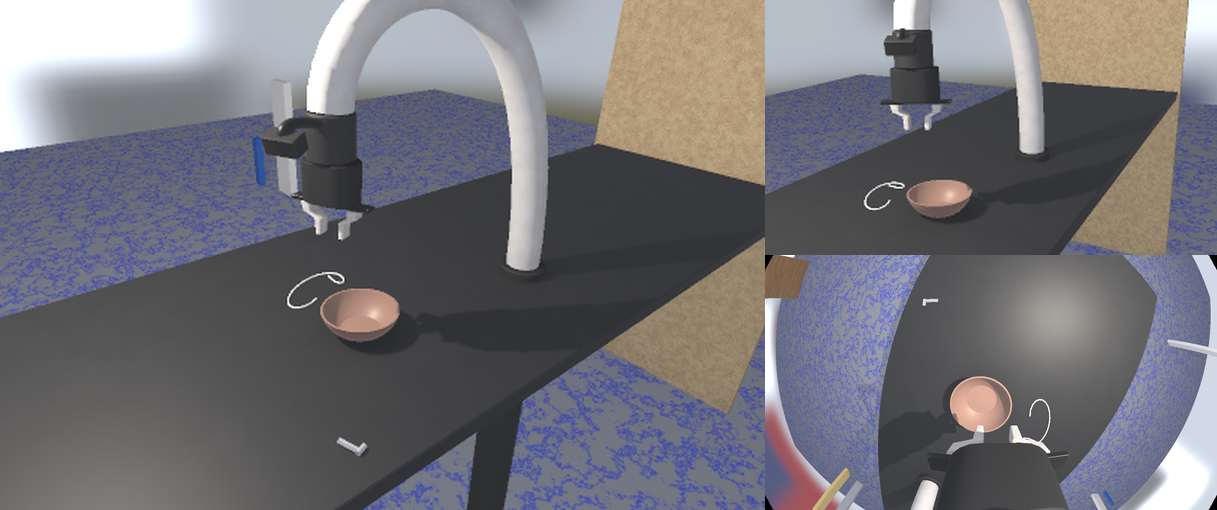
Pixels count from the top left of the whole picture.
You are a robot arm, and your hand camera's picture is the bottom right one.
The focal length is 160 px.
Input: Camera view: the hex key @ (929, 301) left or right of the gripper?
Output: left
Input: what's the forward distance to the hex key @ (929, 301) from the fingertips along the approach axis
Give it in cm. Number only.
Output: 17.8
